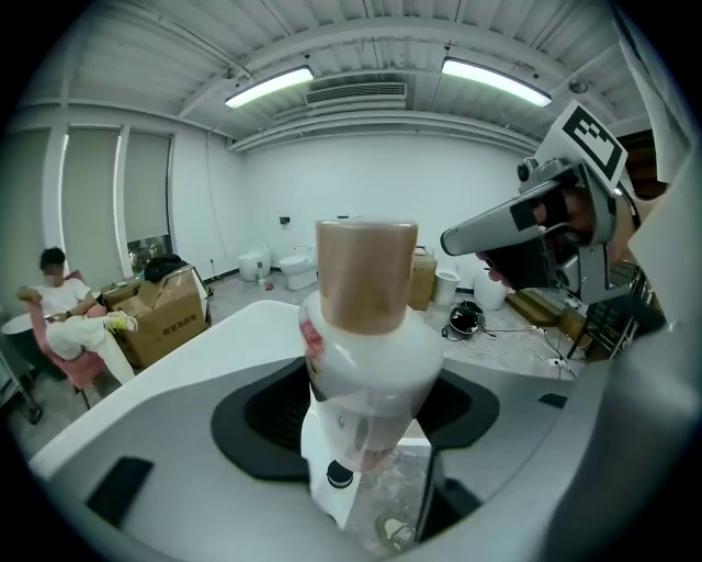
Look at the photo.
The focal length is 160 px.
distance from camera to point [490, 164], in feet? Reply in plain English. Somewhere near 5.7 feet.
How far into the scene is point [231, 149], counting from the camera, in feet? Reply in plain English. Somewhere near 7.2 feet.
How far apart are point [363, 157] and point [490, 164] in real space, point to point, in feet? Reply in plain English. It's about 6.4 feet.
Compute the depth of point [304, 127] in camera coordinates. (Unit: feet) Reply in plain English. It's 6.3 feet away.
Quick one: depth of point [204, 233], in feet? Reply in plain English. It's about 7.2 feet away.
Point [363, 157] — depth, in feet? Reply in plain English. About 7.2 feet from the camera.
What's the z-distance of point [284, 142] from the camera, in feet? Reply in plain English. Somewhere near 7.5 feet.
